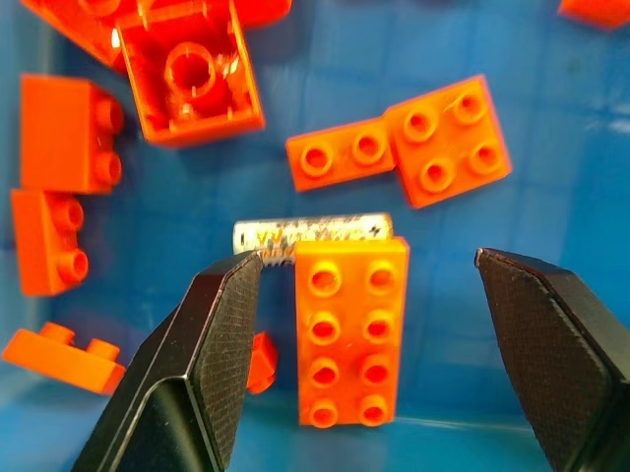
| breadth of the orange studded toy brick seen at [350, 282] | 1.2 inches |
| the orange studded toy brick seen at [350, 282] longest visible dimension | 2.2 inches |
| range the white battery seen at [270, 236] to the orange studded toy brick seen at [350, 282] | 1.1 inches |
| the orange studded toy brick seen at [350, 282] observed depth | 4.2 inches |
